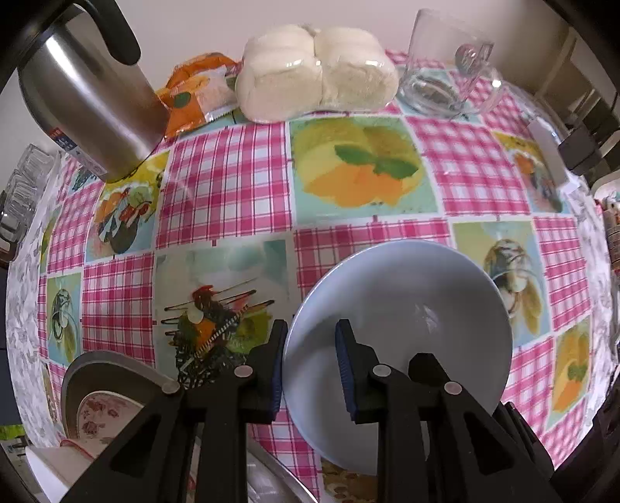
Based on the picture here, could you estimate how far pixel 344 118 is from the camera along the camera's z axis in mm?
196

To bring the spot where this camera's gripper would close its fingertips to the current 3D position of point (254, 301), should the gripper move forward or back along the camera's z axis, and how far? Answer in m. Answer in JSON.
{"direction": "forward", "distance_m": 0.032}

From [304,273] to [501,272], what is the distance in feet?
0.55

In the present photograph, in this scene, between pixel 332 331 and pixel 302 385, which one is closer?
pixel 302 385

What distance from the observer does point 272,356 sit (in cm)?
8.8

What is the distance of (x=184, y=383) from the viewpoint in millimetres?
150

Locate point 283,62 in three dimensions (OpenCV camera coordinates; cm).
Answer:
(-2.0, -16.1, 13.5)

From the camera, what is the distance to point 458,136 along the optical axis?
7.45 inches

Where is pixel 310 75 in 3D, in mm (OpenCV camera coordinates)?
(1, -155, 148)

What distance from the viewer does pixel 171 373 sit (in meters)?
0.15

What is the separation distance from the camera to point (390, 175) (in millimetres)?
178

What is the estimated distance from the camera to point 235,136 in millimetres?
199

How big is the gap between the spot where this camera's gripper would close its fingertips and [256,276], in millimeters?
59

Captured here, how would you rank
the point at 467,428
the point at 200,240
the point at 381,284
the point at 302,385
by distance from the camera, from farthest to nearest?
1. the point at 200,240
2. the point at 381,284
3. the point at 302,385
4. the point at 467,428

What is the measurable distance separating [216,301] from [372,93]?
0.22m

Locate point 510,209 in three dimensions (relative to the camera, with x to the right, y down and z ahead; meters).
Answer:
(0.197, -0.055, 0.166)

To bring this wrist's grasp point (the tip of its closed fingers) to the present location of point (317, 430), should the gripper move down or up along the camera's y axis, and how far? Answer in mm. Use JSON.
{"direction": "down", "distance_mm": 40}

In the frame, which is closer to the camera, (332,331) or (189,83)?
(332,331)

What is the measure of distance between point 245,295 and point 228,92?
201 mm

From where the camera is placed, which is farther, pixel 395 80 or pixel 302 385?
pixel 395 80

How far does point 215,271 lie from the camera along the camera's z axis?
16.9cm

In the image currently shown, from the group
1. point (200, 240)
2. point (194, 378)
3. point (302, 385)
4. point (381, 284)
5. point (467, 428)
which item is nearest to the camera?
point (467, 428)

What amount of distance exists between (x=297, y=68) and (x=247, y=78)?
1.64 inches

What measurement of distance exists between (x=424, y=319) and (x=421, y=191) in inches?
4.19

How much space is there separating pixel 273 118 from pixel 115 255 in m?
0.21

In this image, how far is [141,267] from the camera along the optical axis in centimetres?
17.6

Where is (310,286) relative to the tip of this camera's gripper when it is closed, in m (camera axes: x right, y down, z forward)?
(0.001, -0.021, 0.033)
